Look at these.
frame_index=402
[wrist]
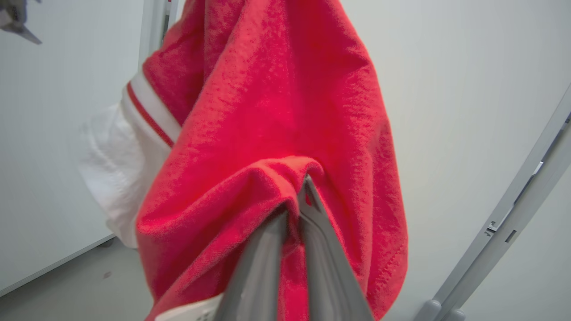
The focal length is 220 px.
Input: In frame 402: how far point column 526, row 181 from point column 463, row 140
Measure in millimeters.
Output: 170 millimetres.
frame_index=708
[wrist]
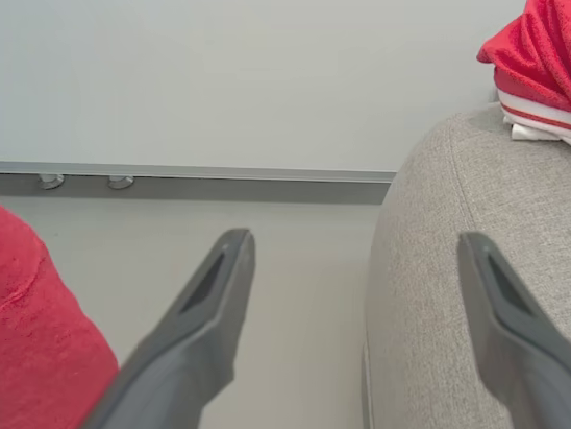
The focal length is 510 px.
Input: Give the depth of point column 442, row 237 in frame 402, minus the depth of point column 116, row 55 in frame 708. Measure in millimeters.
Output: -108 millimetres.
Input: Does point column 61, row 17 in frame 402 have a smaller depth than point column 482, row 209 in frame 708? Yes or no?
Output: No.
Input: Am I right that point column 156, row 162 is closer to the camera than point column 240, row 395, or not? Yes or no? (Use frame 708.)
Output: No.
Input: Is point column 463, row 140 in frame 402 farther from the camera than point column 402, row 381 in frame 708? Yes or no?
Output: Yes.
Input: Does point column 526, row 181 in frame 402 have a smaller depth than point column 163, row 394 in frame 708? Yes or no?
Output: No.
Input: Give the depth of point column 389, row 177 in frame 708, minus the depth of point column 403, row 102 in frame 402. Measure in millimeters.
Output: 253 millimetres.
